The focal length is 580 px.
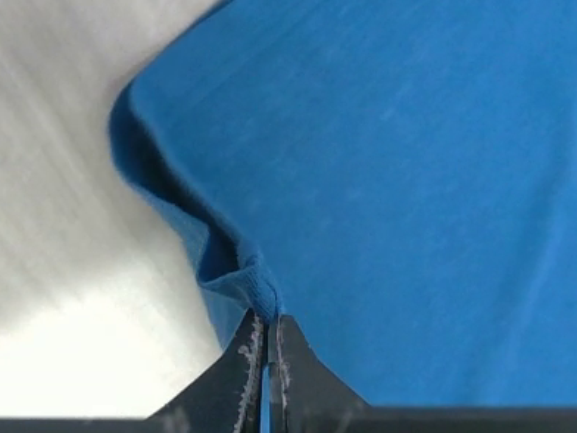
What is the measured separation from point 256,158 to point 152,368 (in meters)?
0.11

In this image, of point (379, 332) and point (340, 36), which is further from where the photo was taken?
point (379, 332)

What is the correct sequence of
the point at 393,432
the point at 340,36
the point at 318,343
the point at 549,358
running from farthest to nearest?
1. the point at 549,358
2. the point at 318,343
3. the point at 340,36
4. the point at 393,432

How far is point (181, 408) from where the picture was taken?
0.08 meters

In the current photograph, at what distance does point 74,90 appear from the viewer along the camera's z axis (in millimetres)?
232

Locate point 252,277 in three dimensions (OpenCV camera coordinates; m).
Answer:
(-0.009, 0.016, 0.147)

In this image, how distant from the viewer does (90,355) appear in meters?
0.25

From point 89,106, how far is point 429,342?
0.23 metres

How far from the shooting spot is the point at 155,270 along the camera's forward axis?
25.8 cm

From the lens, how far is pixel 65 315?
24.3 cm

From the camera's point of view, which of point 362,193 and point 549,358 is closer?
point 362,193

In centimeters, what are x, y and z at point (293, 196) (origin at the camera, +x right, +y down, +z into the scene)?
(0.2, -0.9, 28.3)

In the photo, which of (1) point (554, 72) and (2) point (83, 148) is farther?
(1) point (554, 72)

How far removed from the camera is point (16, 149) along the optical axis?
0.739 feet

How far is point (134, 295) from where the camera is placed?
0.838 feet

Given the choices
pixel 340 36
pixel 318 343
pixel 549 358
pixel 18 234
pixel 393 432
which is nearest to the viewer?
pixel 393 432

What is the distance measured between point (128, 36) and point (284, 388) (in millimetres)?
188

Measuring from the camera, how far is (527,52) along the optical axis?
33.5 centimetres

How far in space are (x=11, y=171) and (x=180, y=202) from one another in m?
0.07

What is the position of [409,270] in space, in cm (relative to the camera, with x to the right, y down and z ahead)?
(6.8, 3.0, 32.3)

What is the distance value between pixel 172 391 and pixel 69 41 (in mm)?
160

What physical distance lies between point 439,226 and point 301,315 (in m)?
0.10

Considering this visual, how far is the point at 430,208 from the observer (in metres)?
0.32
